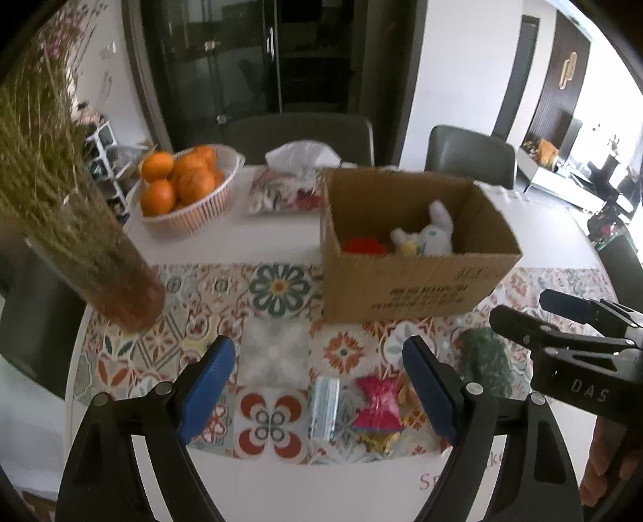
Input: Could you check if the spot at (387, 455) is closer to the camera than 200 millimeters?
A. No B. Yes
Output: A
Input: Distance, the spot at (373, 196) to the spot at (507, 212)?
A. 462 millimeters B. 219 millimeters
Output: A
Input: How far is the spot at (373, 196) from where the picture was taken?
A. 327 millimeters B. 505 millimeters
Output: A
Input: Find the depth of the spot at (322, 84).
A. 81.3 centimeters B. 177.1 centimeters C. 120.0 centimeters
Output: C
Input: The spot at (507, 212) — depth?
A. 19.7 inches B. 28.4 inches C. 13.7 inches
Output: A
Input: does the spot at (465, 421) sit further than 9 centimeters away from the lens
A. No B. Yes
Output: A
